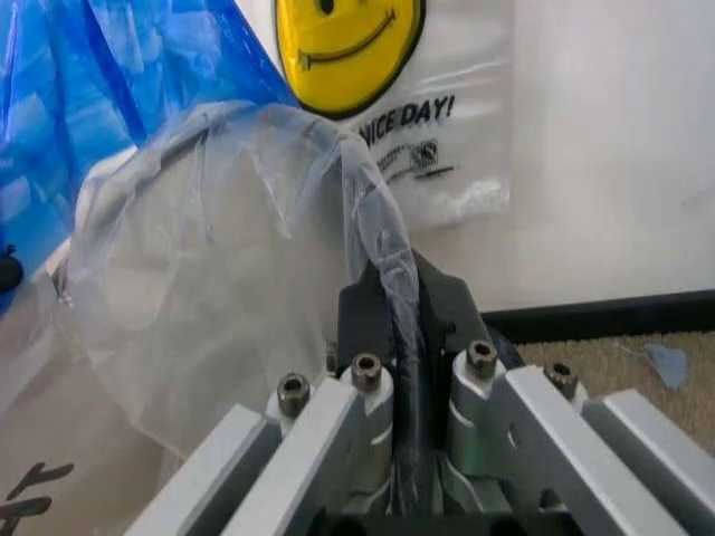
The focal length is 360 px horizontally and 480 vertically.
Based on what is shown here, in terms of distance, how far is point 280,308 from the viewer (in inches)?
6.15

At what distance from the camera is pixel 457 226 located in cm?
46.1

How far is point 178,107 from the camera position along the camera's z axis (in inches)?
6.07

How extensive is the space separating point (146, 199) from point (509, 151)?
347 mm

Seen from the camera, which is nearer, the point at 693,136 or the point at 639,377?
the point at 693,136

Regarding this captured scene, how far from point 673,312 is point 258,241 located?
1.817 ft

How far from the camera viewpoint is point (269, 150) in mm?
142

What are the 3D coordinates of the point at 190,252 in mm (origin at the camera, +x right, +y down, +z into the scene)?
(-71, -6, 157)

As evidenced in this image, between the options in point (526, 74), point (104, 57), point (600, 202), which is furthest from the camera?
point (600, 202)

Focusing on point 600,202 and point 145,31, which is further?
point 600,202

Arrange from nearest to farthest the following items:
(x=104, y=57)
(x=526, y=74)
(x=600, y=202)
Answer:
(x=104, y=57)
(x=526, y=74)
(x=600, y=202)

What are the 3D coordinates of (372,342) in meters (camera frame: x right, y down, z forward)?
(0.005, 0.013, 0.088)

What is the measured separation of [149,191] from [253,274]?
50 mm

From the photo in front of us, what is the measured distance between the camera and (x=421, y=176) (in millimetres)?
407

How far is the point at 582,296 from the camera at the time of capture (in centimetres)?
48.5

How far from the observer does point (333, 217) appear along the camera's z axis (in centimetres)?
13.2

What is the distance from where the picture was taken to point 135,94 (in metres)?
0.148

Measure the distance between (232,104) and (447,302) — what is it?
10.9 centimetres

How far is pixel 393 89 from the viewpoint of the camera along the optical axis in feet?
1.203

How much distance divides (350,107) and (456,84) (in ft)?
0.357

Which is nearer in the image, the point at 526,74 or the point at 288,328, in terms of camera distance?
the point at 288,328

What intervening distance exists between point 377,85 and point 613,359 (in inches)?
16.20

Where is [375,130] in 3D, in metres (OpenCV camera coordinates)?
(0.022, -0.106, 0.368)
